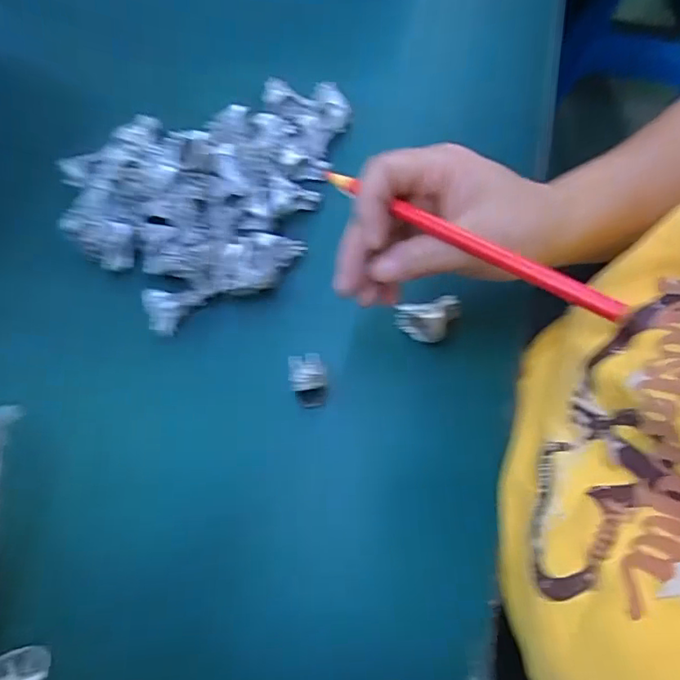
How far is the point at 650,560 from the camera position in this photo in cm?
19.1

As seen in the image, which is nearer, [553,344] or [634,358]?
[634,358]

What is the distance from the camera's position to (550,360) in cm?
32.2

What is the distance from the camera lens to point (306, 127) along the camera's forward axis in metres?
0.415

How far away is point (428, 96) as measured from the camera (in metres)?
0.512

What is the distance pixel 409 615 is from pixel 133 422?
223 mm

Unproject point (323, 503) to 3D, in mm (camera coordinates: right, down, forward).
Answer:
(-12, 115, 386)

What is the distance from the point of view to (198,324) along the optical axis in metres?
0.384

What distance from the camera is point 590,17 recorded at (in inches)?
38.40

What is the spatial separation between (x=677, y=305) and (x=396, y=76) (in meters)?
0.361

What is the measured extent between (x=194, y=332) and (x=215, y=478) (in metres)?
0.103

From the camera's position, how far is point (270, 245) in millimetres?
383

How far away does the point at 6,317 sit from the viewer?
435 mm

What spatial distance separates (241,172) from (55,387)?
204 mm

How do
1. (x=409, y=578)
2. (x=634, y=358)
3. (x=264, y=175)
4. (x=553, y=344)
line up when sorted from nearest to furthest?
(x=634, y=358) → (x=553, y=344) → (x=409, y=578) → (x=264, y=175)

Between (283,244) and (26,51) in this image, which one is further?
(26,51)

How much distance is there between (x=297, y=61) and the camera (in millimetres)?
512

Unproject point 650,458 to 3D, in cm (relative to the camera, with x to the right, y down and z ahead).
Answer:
(12.4, 4.7, 21.9)

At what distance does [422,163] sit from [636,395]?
0.145m

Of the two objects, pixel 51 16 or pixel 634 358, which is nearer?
pixel 634 358

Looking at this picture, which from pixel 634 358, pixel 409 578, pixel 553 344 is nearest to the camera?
pixel 634 358

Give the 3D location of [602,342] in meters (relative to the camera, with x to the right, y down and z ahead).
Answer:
(0.126, 0.001, 0.262)

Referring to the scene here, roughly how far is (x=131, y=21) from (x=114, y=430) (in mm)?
340
